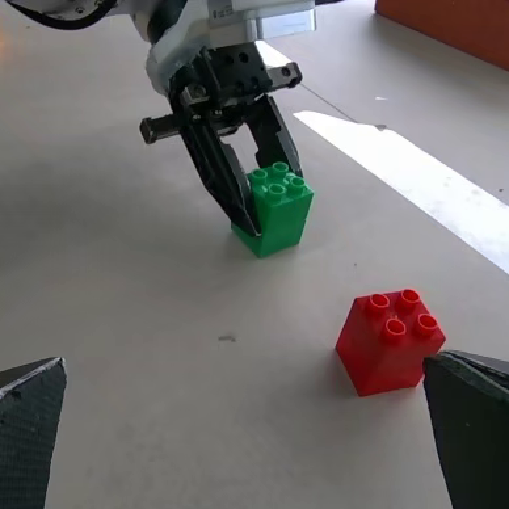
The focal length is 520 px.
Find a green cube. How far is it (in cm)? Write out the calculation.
Pixel: (284, 196)
Edges: (258, 256), (288, 168)
Size in the image = √((288 - 258)² + (256 - 168)²) = 93 px
True size ≈ 5.1 cm
Distance from the camera = focal length · true size / size in the image = 520 · 5.1 / 93 = 28.5 cm
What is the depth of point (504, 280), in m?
0.292
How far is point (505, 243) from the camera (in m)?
0.314
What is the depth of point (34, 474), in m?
0.084
